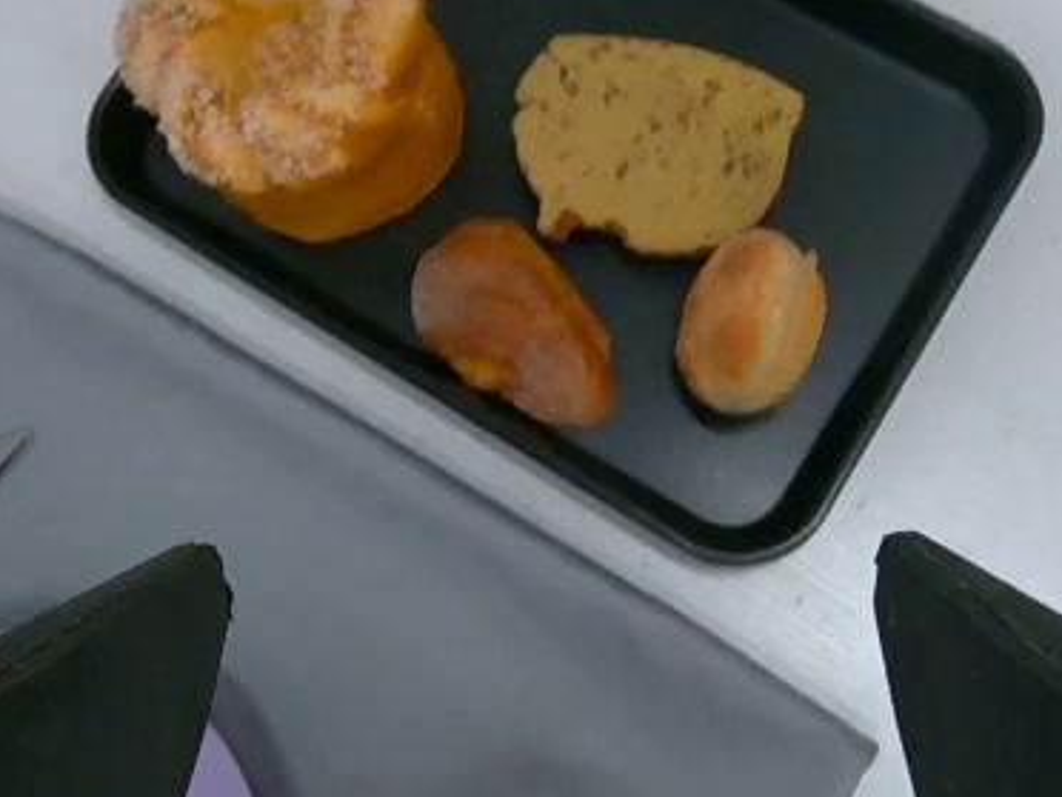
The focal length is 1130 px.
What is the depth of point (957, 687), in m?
0.113
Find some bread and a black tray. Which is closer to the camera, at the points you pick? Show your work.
Bread: pixel (752, 321), depth ≈ 39.6 cm
Black tray: pixel (897, 152), depth ≈ 46.4 cm
Comparison: 39.6 < 46.4
Closer: bread
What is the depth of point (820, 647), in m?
0.425
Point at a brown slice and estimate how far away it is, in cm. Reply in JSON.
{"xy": [655, 141], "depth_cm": 44.7}
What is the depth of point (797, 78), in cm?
47.4
